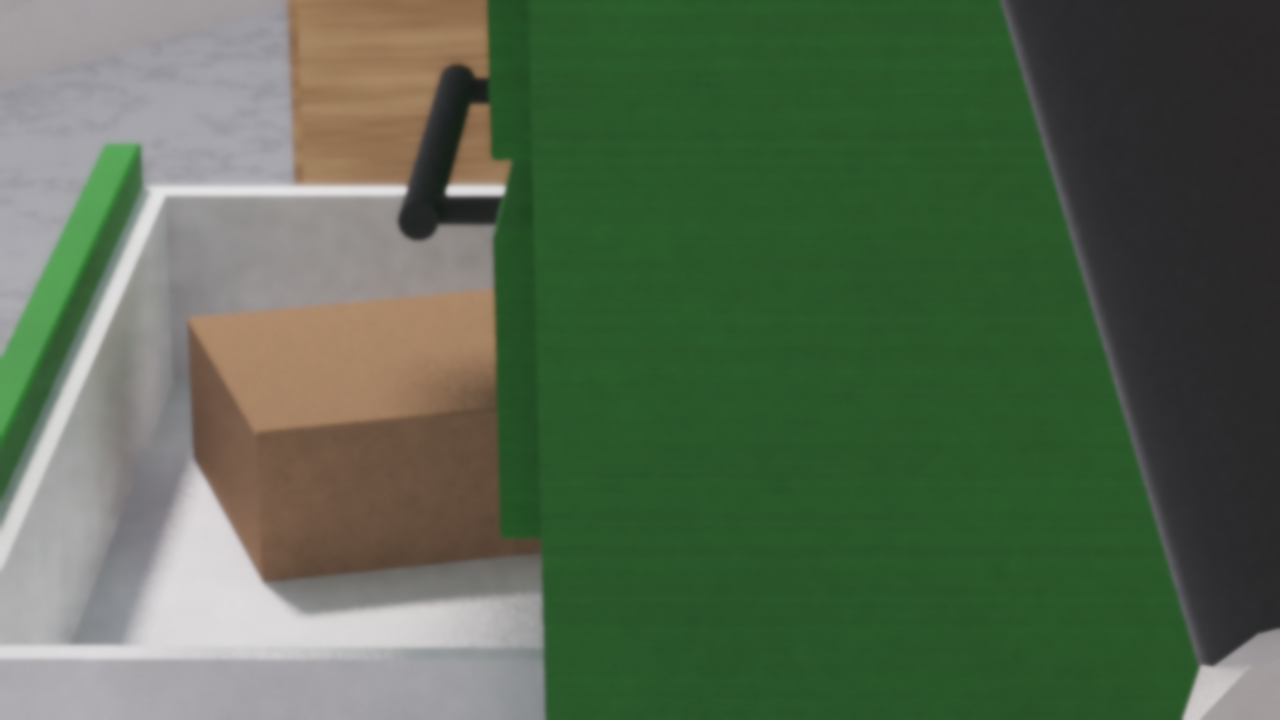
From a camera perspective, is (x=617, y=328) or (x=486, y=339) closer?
(x=617, y=328)

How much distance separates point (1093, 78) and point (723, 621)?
1.189 ft

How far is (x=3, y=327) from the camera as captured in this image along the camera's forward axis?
4.59m

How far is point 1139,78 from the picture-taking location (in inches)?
38.16

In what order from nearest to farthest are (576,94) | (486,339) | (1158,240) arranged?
(1158,240) < (576,94) < (486,339)

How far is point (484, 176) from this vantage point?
3.57 metres

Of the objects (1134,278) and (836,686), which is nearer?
(1134,278)

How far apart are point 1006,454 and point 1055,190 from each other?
0.216ft

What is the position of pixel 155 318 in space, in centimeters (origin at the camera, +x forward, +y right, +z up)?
(169.7, -14.9, 1.3)

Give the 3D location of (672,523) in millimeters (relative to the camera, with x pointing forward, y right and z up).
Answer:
(1306, 8, -39)

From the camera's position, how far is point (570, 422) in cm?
129.9

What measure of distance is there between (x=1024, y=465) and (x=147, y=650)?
0.22 m

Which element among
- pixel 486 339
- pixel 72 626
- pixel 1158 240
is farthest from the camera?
pixel 486 339

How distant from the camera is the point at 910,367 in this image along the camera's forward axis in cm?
129.1

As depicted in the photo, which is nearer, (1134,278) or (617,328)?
(1134,278)

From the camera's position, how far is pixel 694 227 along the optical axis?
1282 millimetres

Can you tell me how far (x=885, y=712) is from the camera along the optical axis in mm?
1319

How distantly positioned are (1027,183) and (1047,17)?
11.76 inches

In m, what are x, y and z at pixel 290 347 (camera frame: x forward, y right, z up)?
(1.624, -0.103, 0.004)

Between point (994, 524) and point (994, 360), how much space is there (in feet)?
0.13

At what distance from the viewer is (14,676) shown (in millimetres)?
1352

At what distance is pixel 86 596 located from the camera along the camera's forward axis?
1.55 m

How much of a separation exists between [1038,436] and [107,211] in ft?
1.46
